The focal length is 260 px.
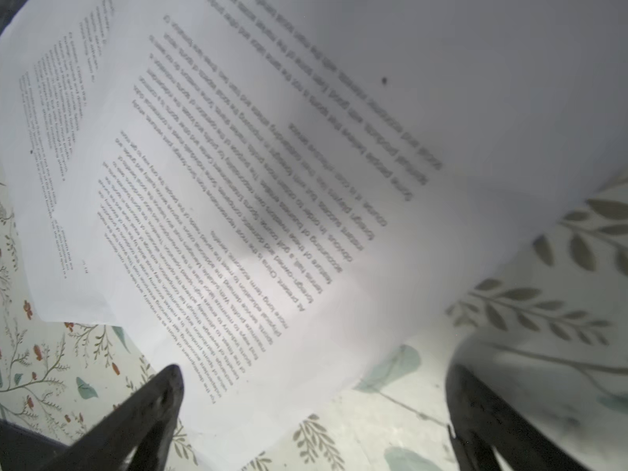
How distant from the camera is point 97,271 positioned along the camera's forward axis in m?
0.188

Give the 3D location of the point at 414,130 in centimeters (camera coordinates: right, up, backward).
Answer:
(3.4, 3.3, -8.8)

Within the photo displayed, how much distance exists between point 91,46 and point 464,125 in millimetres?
205

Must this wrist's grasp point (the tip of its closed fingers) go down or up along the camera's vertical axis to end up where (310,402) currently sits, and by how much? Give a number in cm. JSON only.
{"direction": "down", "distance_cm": 2.4}

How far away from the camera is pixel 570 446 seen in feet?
0.273

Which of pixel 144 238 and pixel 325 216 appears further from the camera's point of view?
pixel 144 238

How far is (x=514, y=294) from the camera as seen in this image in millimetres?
83

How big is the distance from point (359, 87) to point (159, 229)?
0.130 m

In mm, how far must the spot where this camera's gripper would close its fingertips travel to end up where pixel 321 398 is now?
34

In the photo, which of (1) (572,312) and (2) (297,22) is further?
(2) (297,22)

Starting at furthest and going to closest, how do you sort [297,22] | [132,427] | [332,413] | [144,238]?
[144,238], [332,413], [297,22], [132,427]

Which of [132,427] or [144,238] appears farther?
[144,238]

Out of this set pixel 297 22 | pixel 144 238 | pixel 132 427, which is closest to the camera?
pixel 132 427

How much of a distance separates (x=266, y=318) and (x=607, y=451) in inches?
4.85

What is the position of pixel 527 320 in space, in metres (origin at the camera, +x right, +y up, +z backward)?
(0.067, -0.025, -0.083)

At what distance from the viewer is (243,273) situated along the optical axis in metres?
0.130

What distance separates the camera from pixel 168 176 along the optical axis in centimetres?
14.3

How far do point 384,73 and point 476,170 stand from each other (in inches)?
1.71

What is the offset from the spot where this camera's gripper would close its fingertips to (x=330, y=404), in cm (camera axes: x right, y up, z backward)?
(0.8, -2.3, -2.5)

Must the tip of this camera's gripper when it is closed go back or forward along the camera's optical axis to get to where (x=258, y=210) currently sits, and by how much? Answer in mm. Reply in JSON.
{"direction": "forward", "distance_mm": 25}

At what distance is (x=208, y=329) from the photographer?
5.81 inches

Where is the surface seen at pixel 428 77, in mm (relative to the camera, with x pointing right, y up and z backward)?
(37, 48, -84)

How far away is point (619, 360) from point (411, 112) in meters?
0.091

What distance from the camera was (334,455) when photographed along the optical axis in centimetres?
12.3

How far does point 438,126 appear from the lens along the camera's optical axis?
3.34 inches

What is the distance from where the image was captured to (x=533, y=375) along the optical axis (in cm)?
8.4
